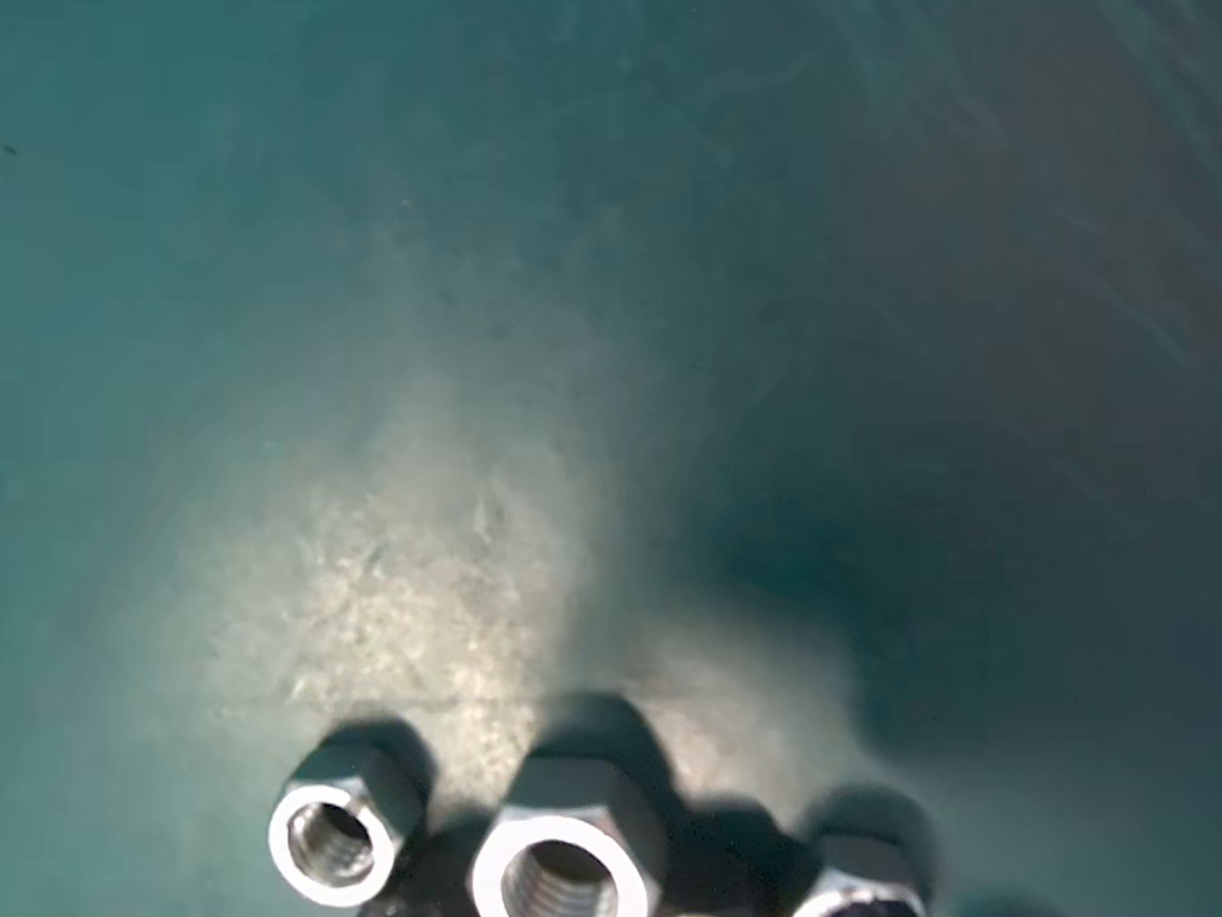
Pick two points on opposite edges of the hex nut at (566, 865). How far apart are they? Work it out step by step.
Actual size ≈ 2.3 cm
Edges: (491, 829), (653, 907)
Size in pixels = sqrt((653 - 491)^2 + (907 - 829)^2) = 180 px
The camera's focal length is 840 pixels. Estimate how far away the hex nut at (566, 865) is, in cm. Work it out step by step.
Distance = focal length * actual size / size in pixels = 840 * 2.3 / 180 = 10.7 cm
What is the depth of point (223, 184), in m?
0.109
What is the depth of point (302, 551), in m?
0.119
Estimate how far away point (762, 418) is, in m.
0.106
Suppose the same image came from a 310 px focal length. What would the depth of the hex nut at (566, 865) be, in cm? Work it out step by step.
Distance = focal length * actual size / size in pixels = 310 * 2.3 / 180 = 4.0 cm
